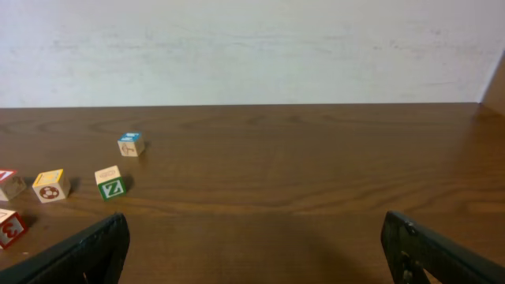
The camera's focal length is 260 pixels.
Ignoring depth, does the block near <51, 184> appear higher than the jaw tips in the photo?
Yes.
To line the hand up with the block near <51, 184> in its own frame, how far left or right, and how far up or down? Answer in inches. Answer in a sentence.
To line the gripper up with the block near <51, 184> in its own frame, it should move 10.4 inches left and 4.8 inches down.
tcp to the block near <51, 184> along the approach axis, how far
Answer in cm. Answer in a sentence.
For the fingertips to be even with the block near <51, 184>, the arm must advance 20.7 centimeters.
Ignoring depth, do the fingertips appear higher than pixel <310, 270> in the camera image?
Yes.
